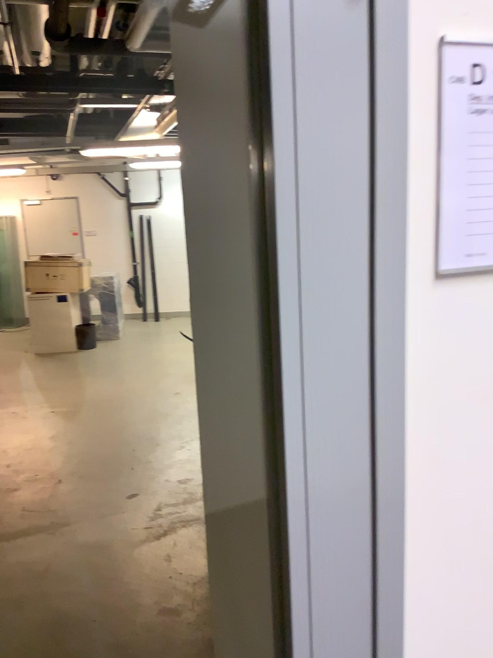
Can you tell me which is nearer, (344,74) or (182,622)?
(344,74)

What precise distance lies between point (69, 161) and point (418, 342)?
7.34ft

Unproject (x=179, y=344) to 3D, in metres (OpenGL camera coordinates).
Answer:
(-0.33, -0.11, -2.74)

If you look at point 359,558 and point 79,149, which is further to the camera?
point 79,149

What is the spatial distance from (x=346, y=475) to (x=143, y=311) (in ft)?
7.24

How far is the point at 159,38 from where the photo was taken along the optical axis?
2551 millimetres

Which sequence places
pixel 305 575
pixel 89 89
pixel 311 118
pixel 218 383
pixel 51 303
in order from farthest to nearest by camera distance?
pixel 89 89, pixel 218 383, pixel 51 303, pixel 305 575, pixel 311 118

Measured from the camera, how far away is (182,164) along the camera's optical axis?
122 centimetres

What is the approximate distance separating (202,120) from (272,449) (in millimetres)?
713

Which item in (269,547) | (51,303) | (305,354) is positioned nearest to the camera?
(305,354)

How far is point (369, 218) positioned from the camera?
19.7 inches

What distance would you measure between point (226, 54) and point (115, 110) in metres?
1.78

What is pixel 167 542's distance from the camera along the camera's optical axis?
3.12 m

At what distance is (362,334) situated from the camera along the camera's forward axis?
0.52 meters

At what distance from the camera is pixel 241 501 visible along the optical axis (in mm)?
1070

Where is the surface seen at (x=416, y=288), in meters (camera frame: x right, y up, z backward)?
(0.17, 0.03, -0.54)

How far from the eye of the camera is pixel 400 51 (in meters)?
0.49

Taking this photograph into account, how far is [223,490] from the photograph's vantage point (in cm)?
121

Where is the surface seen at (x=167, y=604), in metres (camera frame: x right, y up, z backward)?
(-0.39, -1.39, -2.70)

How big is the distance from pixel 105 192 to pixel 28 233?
5.69 feet

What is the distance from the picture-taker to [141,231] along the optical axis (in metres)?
2.59

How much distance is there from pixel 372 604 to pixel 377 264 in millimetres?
361

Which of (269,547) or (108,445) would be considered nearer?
(269,547)
